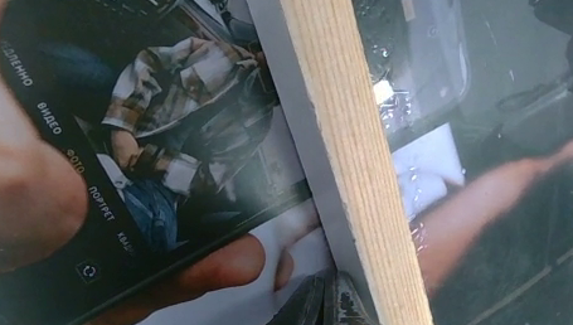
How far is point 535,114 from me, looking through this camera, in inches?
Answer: 6.5 inches
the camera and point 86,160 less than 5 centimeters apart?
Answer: No
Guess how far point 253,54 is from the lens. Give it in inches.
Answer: 5.0 inches
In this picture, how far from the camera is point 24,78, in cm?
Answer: 11.5 centimeters
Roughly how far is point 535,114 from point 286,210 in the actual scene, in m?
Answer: 0.087 meters
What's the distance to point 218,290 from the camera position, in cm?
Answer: 14.0 centimeters
